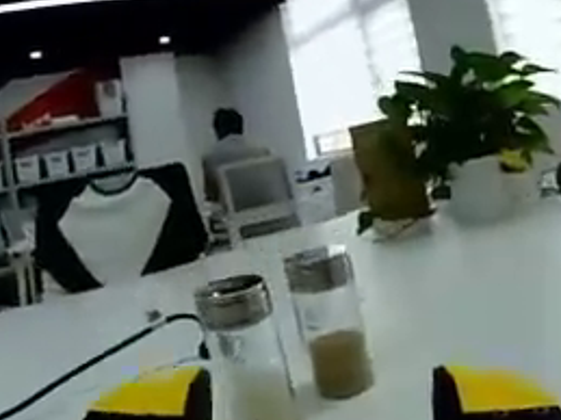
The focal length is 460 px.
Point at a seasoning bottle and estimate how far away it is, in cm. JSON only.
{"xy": [319, 271], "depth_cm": 34.3}
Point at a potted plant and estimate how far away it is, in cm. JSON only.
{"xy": [473, 120], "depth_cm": 88.6}
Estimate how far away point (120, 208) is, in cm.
110.4
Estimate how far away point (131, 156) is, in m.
4.716
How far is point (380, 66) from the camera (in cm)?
345.3
